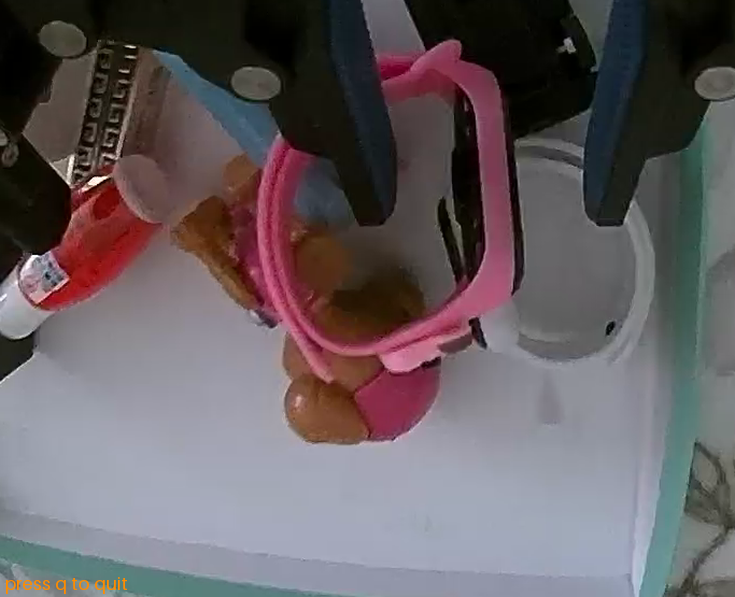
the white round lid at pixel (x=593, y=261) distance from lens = 16.5cm.
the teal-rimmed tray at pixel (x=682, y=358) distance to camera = 14.3cm.
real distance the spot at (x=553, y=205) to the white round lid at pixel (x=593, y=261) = 1.8cm.
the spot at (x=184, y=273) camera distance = 20.2cm.
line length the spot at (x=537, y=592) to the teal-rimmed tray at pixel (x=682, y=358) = 9.1cm.
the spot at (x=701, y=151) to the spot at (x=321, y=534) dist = 16.4cm.
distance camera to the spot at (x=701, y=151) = 12.8cm.
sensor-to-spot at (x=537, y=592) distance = 18.5cm.
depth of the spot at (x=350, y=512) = 20.5cm.
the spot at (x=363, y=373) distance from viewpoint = 15.2cm.
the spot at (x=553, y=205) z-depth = 16.6cm.
